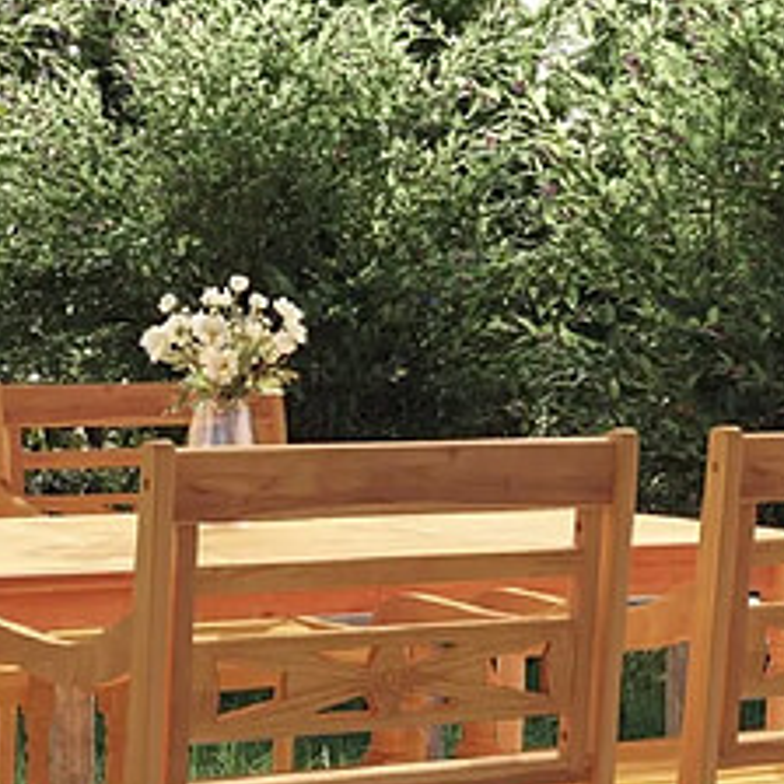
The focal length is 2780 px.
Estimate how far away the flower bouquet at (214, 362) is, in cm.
437.5
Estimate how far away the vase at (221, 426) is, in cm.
435.5
